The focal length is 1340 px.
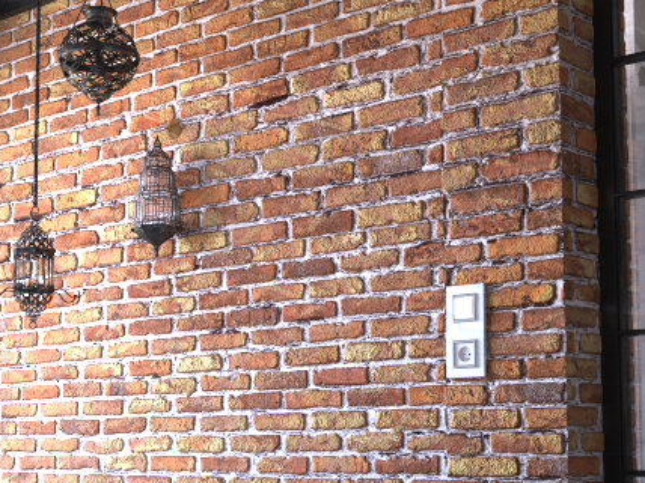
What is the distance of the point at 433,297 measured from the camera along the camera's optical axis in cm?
379

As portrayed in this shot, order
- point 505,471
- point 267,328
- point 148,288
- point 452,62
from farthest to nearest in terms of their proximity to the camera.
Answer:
point 148,288 > point 267,328 > point 452,62 > point 505,471

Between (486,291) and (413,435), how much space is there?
1.53ft

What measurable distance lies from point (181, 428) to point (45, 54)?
1609mm

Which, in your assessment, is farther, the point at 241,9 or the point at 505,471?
the point at 241,9

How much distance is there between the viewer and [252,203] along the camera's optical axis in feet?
14.1

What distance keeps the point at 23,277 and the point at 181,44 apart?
96 cm

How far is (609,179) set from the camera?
369 cm

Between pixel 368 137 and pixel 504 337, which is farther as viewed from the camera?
pixel 368 137

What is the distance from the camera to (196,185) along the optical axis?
4.47 meters

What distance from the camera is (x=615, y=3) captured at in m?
3.76

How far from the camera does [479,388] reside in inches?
144

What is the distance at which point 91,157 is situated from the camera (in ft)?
15.9

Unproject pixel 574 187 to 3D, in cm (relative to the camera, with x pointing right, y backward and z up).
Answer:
(67, -362, 14)

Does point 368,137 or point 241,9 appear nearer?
point 368,137

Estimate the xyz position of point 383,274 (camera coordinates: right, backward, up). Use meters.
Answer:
(0.18, -3.92, -0.10)

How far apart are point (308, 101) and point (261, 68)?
0.24 metres

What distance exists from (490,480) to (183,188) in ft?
5.05

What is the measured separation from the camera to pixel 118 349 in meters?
4.63

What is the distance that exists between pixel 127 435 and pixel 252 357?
2.11 feet

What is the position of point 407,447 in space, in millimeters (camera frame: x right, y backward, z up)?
(242, -3785, -588)

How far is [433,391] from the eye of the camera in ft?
12.3

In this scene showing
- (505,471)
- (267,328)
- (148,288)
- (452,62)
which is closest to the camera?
(505,471)
